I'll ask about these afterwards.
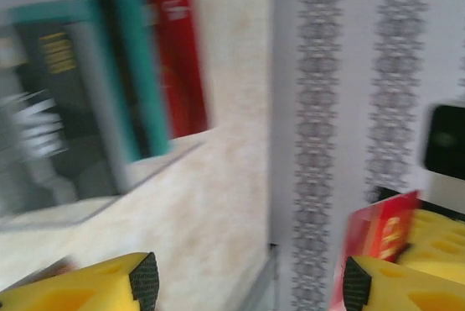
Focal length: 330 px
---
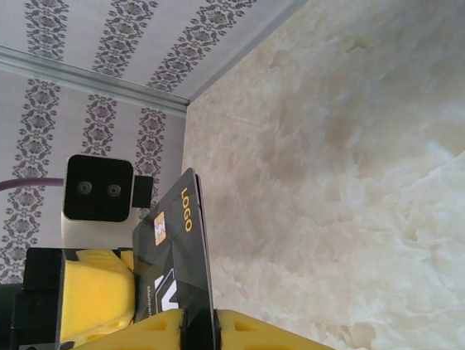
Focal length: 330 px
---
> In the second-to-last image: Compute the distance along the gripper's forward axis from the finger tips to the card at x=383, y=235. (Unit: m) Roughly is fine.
0.02
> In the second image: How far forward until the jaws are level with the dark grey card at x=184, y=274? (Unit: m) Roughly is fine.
0.01
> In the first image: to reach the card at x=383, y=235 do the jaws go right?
Yep.
